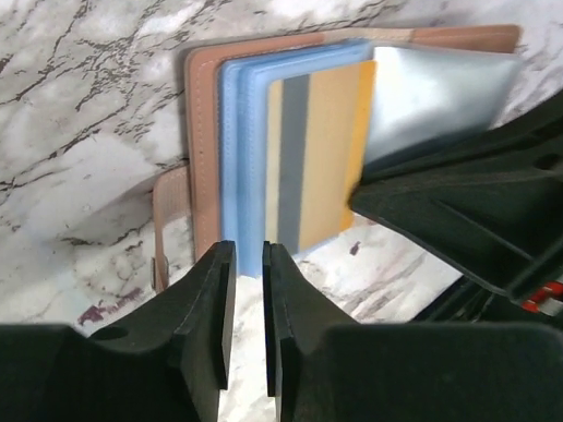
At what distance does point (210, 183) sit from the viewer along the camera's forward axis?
0.16 m

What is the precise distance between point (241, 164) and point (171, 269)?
0.179ft

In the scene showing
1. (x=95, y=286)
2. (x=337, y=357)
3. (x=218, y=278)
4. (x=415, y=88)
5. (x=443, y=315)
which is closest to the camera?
(x=337, y=357)

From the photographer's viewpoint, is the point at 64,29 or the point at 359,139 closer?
the point at 64,29

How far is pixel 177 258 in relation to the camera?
0.17 metres

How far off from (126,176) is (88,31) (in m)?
0.05

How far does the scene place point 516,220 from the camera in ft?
0.62

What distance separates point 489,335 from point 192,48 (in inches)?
4.99

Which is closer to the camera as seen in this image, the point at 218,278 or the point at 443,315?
the point at 218,278

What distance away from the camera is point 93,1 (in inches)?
4.38

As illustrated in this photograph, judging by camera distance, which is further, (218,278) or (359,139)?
(359,139)

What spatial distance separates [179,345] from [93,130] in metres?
0.09

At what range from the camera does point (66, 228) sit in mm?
138

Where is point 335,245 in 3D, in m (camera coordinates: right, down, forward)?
(0.030, 0.020, 0.245)

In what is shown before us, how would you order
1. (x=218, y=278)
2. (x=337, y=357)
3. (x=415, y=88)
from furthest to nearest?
(x=415, y=88)
(x=218, y=278)
(x=337, y=357)

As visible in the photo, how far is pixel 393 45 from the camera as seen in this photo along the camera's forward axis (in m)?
0.17

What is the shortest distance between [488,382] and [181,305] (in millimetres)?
67

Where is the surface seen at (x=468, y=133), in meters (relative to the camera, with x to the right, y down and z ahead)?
(0.090, -0.037, 0.206)

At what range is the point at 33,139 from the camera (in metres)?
0.12

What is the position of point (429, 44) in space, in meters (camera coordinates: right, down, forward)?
(0.066, -0.075, 0.191)

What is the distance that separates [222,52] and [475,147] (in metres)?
0.12

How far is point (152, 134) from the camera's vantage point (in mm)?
141

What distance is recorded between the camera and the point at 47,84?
114 mm
